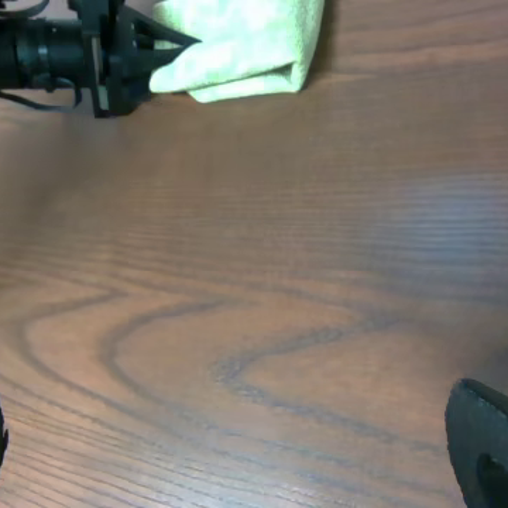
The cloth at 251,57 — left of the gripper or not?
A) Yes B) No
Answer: B
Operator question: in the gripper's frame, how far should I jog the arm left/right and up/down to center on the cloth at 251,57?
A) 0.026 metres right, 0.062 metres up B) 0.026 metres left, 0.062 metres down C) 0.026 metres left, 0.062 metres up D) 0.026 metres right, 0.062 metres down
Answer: A
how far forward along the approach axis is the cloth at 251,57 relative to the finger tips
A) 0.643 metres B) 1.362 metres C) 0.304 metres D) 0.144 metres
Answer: C
